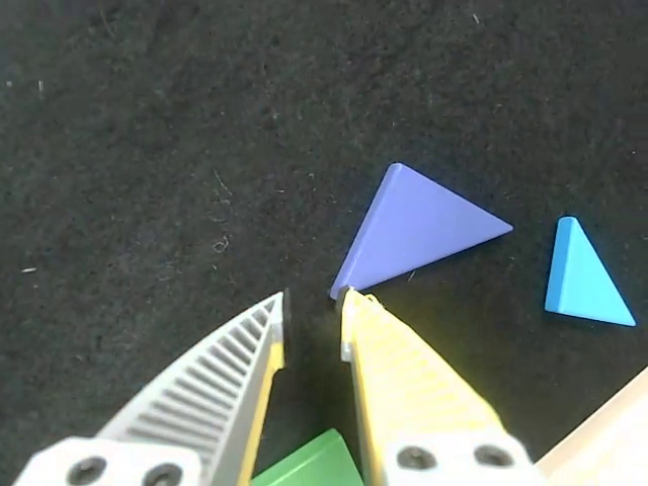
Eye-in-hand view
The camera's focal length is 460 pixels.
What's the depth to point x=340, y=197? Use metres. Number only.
0.152

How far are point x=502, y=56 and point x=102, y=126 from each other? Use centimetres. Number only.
13.6

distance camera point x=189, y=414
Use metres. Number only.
0.086

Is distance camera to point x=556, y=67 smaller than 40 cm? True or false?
True

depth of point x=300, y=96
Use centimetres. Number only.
14.9

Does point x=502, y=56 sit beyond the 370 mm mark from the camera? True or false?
False

